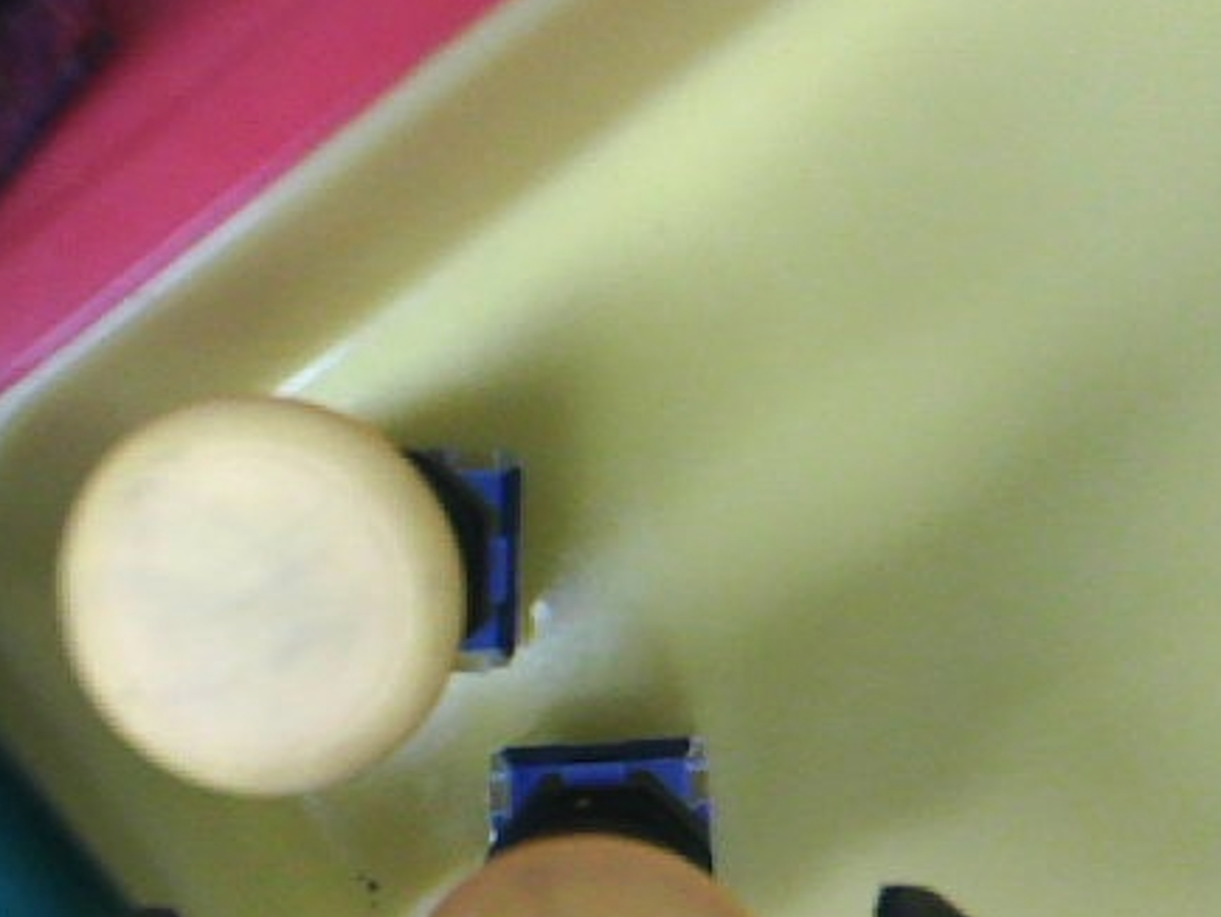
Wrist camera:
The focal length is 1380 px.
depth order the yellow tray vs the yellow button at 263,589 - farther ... the yellow tray
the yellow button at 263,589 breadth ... 3.9 cm
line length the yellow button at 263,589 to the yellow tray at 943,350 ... 11.4 cm
